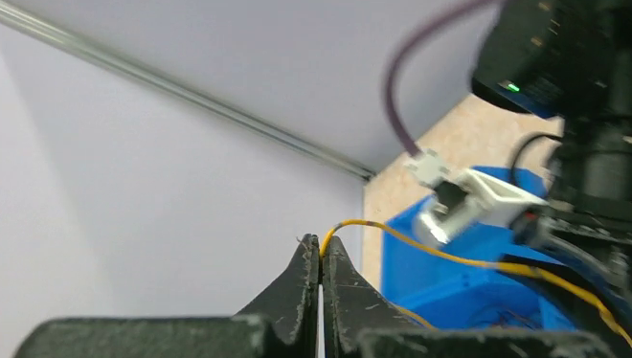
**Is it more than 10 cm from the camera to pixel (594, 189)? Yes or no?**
Yes

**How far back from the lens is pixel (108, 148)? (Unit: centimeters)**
81.9 cm

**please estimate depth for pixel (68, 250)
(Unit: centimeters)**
69.0 cm

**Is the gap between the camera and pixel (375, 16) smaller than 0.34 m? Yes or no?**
No

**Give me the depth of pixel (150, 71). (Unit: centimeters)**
93.5 cm

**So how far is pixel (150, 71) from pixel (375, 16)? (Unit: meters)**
0.508 m

